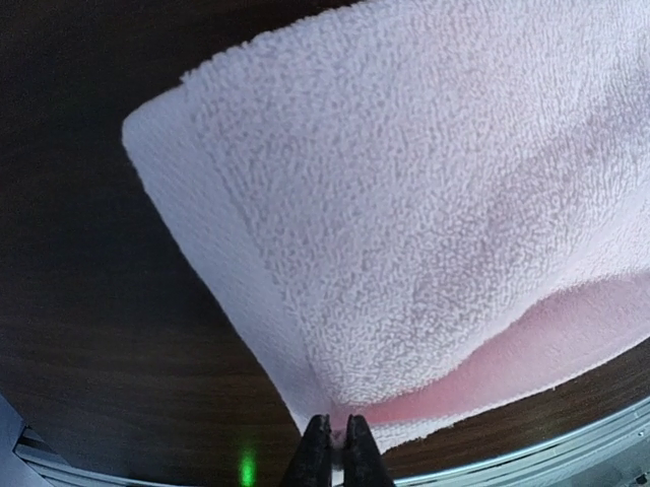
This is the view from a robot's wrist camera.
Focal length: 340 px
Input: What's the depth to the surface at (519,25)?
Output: 65 millimeters
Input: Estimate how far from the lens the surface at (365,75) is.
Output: 72 millimeters
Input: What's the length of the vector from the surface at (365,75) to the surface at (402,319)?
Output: 70 millimeters
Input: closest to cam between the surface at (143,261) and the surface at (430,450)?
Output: the surface at (143,261)
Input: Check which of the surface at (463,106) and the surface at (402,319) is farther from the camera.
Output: the surface at (402,319)
